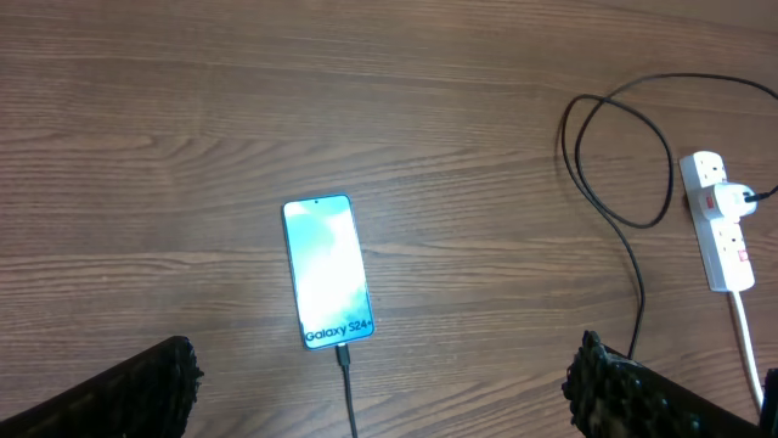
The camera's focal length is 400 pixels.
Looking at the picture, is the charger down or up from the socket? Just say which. Down.
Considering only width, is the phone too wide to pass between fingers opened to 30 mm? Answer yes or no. Yes.
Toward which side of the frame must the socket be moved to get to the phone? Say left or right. Left.
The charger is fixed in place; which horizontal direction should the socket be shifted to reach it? Left.
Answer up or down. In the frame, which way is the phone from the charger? Up.
